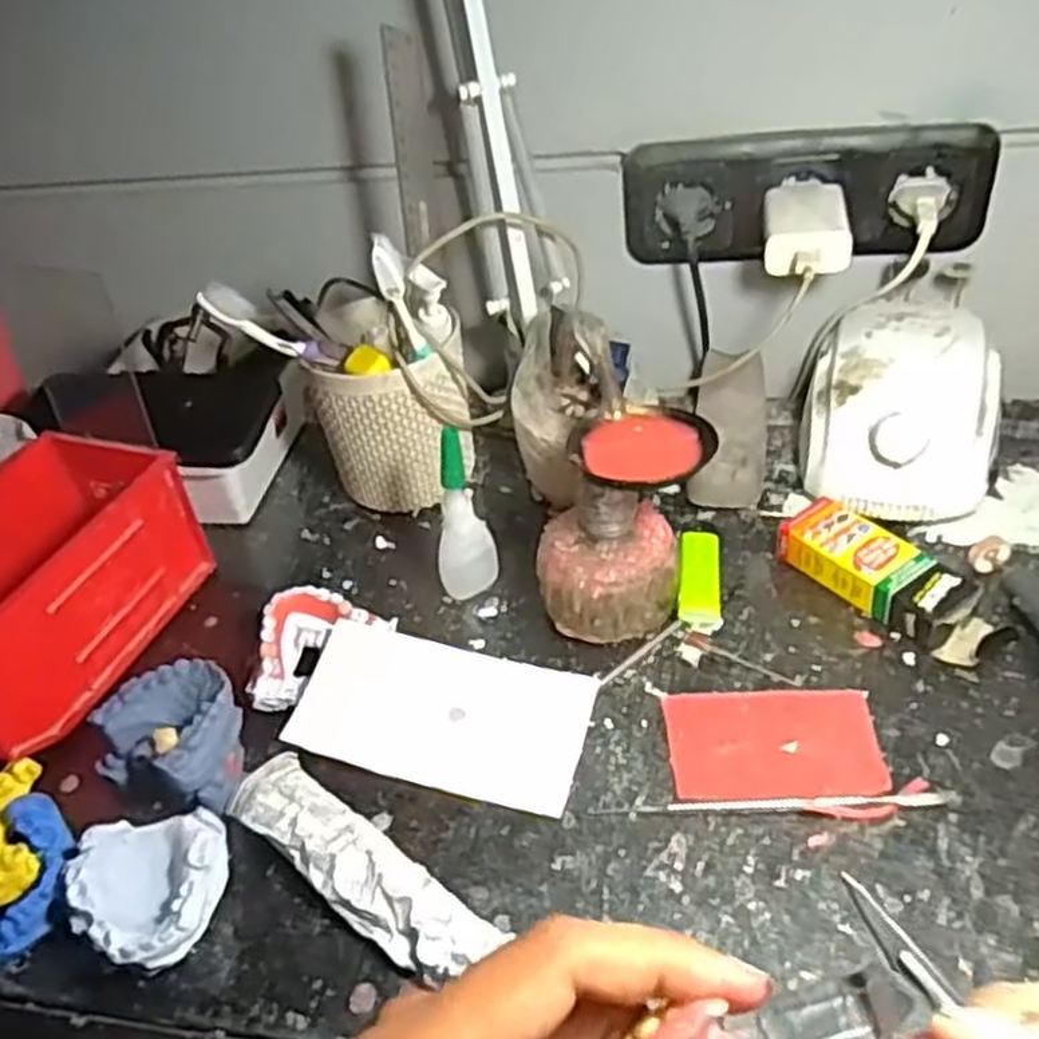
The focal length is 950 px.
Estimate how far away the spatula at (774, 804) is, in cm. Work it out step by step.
Opposite edges: (592, 814), (957, 800)
Real size ≈ 16.4 cm
Size in pixels = √((957 − 592)² + (814 − 800)²) = 365 px
Depth = focal length × real size ÷ size in pixels = 950 × 16.4 ÷ 365 = 42.7 cm
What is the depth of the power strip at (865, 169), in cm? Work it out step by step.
Opposite edges: (624, 201), (993, 186)
Real size ≈ 23.0 cm
Size in pixels = √((993 − 624)² + (201 − 186)²) = 369 px
Depth = focal length × real size ÷ size in pixels = 950 × 23.0 ÷ 369 = 59.2 cm
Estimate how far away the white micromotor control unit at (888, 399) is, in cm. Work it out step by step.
Opposite edges: (899, 300), (899, 522)
Real size ≈ 13.3 cm
Size in pixels = 522 − 300 = 222 px
Depth = focal length × real size ÷ size in pixels = 950 × 13.3 ÷ 222 = 56.9 cm
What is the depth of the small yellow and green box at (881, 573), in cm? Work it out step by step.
Opposite edges: (783, 520), (994, 643)
Real size ≈ 13.1 cm
Size in pixels = √((994 − 783)² + (643 − 520)²) = 244 px
Depth = focal length × real size ÷ size in pixels = 950 × 13.1 ÷ 244 = 51.0 cm
